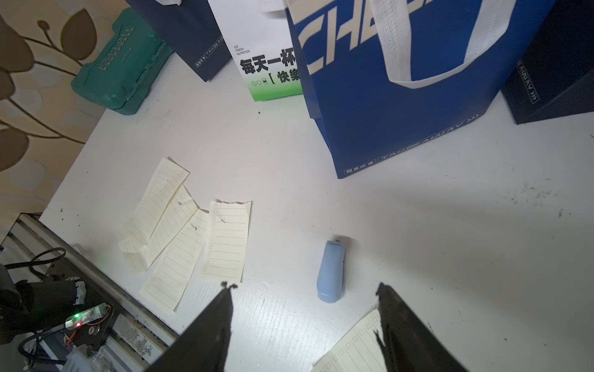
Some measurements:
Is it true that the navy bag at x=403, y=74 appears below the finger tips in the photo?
No.
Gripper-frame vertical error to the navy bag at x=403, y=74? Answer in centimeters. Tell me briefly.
Shift 9 cm up.
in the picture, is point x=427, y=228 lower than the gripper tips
No.
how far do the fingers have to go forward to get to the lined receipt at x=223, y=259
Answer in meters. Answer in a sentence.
The approach-axis offset between the TCP and the lined receipt at x=223, y=259 is 0.16 m.
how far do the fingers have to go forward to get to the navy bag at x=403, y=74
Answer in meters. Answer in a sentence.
The approach-axis offset between the TCP and the navy bag at x=403, y=74 is 0.13 m.
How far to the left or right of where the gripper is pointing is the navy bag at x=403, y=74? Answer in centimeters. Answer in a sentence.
Seen from the wrist camera, the navy bag at x=403, y=74 is offset from the fingertips by 8 cm right.
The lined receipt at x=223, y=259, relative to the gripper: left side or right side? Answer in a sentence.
In this image, the lined receipt at x=223, y=259 sits on the gripper's left.
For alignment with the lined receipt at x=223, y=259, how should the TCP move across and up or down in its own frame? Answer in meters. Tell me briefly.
Shift 0.12 m left and 0.14 m down.
